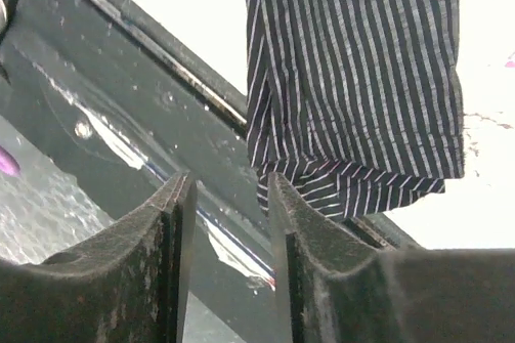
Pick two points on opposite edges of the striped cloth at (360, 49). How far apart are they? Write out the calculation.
Actual span ~ 9.7 cm
Edge pixels: (247, 52), (456, 48)
Span in the image = sqrt((456 - 247)**2 + (52 - 48)**2) = 209 px
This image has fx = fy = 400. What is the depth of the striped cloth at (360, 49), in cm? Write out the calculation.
Distance = focal length * actual span / span in the image = 400 * 9.7 / 209 = 18.6 cm
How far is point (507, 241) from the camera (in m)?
0.188
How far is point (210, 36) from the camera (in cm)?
21.7
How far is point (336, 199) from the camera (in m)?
0.214
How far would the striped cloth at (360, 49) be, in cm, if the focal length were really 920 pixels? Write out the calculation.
Distance = focal length * actual span / span in the image = 920 * 9.7 / 209 = 42.7 cm
